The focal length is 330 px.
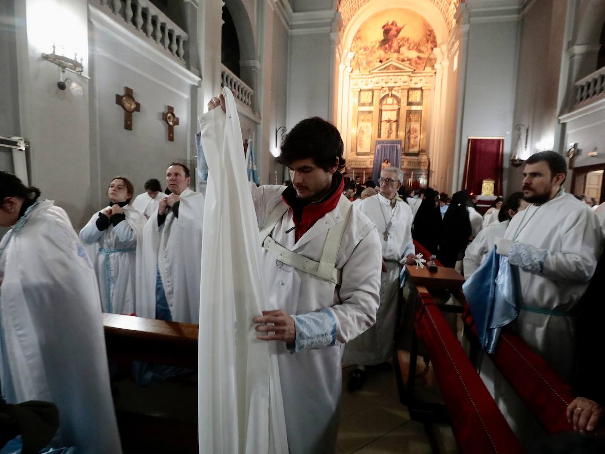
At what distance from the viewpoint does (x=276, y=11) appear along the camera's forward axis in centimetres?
1100

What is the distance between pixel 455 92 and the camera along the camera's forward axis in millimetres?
12377

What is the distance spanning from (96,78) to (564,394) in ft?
17.6

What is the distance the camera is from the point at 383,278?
10.6ft

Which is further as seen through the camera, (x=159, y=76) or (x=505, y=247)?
(x=159, y=76)

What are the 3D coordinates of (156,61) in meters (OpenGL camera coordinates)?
(-2.36, 2.68, -5.30)

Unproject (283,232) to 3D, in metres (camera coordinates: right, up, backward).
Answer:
(-0.08, -0.02, -1.35)

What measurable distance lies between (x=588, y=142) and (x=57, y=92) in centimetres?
981

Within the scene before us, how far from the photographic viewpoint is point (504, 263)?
2.06 metres

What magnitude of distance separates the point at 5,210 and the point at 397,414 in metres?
2.89

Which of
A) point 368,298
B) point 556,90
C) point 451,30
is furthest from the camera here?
point 451,30

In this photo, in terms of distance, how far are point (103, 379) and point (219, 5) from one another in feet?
23.8

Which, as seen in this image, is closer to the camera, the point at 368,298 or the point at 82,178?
the point at 368,298

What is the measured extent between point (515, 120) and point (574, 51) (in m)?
3.38

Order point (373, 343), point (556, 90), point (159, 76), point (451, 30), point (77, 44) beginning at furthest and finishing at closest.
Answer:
1. point (451, 30)
2. point (556, 90)
3. point (159, 76)
4. point (77, 44)
5. point (373, 343)

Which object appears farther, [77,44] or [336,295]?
[77,44]

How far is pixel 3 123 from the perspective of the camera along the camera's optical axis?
3172mm

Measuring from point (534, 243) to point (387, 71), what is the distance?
53.5ft

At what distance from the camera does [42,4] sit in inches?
129

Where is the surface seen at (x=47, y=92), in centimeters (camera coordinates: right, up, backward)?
(-265, 139, -342)

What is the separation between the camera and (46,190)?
11.3 ft

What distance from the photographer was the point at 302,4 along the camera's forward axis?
12182 mm

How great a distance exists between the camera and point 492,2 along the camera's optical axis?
10894 millimetres
